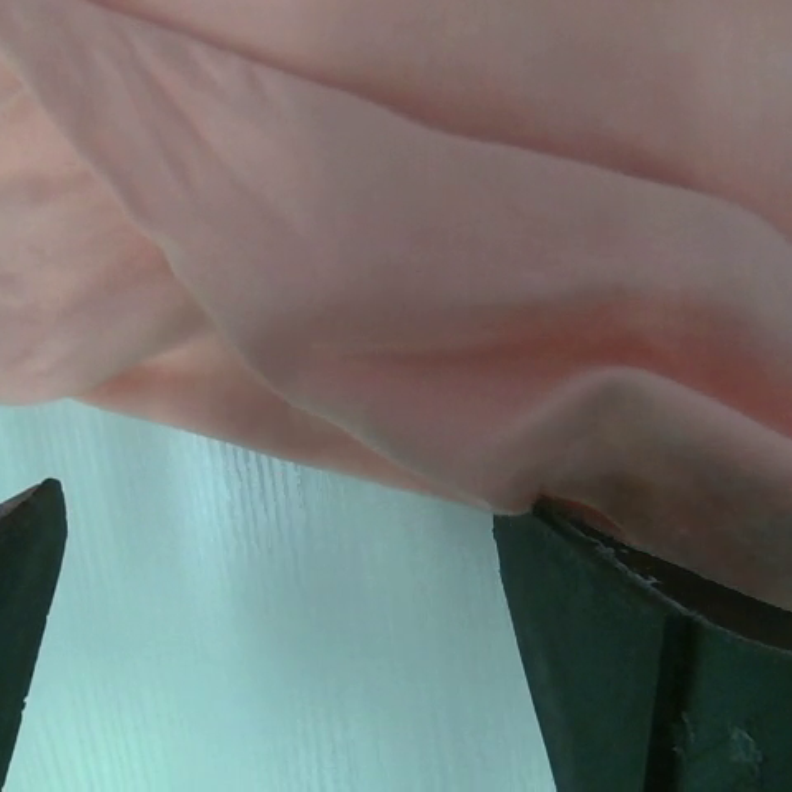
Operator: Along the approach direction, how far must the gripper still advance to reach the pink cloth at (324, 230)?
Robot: 43 millimetres
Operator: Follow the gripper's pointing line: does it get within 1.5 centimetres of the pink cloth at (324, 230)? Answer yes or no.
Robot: no
